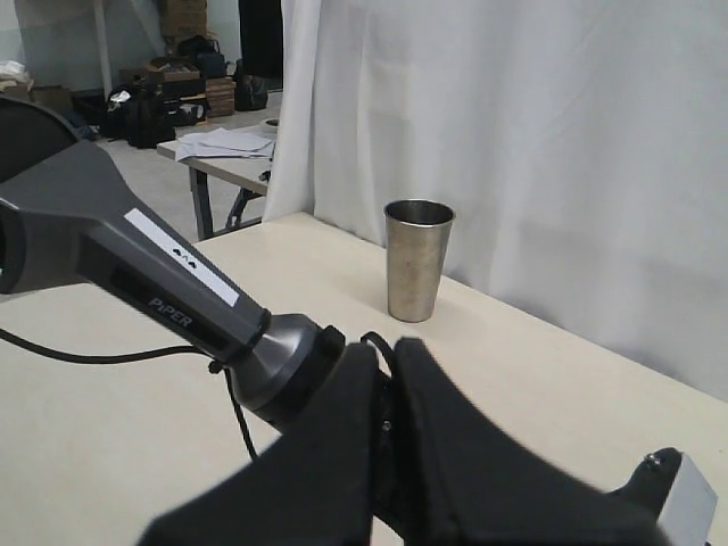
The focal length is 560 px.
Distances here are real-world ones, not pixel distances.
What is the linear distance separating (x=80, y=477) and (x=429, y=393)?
1.684 ft

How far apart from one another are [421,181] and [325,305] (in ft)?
0.784

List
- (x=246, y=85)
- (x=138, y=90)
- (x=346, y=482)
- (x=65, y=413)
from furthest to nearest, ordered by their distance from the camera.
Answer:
1. (x=246, y=85)
2. (x=138, y=90)
3. (x=65, y=413)
4. (x=346, y=482)

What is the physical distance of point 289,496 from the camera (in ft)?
0.197

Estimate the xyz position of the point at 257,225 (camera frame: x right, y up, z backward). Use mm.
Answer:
(-190, 45, -1009)

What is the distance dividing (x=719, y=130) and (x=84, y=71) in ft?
13.261

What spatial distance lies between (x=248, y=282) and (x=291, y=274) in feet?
0.220

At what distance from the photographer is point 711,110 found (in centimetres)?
56.3

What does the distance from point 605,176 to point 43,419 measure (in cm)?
65.4

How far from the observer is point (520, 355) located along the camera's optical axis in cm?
70.2

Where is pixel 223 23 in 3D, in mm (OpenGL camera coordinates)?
(-1023, 1668, -4137)

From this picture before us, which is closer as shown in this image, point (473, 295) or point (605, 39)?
point (605, 39)

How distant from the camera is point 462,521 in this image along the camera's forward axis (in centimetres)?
5.3

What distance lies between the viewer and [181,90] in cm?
353.6

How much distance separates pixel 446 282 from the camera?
0.861 meters

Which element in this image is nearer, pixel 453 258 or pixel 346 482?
pixel 346 482

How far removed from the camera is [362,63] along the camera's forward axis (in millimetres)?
840

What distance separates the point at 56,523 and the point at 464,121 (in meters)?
0.630

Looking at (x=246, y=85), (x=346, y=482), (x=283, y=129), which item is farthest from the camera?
(x=246, y=85)

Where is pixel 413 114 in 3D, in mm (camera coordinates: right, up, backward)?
(73, 198, -814)

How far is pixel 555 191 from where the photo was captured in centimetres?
70.5

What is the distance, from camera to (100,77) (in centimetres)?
383.7

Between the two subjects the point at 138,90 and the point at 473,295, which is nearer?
the point at 473,295
